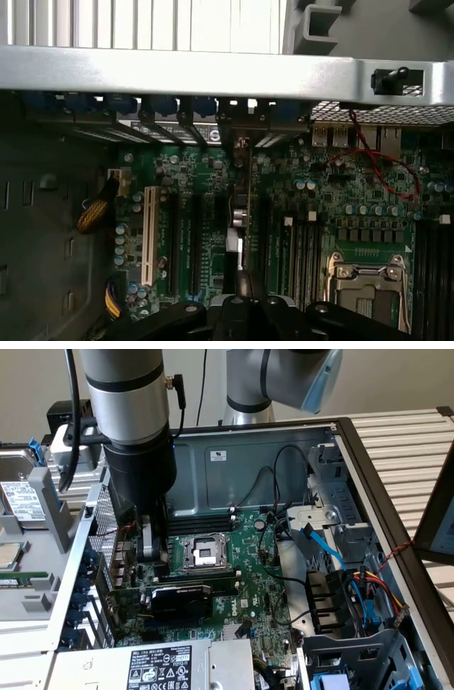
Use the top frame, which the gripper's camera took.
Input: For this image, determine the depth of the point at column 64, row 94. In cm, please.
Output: 13.2 cm
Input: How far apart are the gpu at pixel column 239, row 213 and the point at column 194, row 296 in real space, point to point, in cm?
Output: 11.3 cm
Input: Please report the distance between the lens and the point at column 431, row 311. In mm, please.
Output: 252 mm
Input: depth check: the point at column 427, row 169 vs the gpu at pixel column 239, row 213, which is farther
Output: The point at column 427, row 169
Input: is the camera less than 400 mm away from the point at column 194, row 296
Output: Yes
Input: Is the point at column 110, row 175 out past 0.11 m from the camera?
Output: Yes
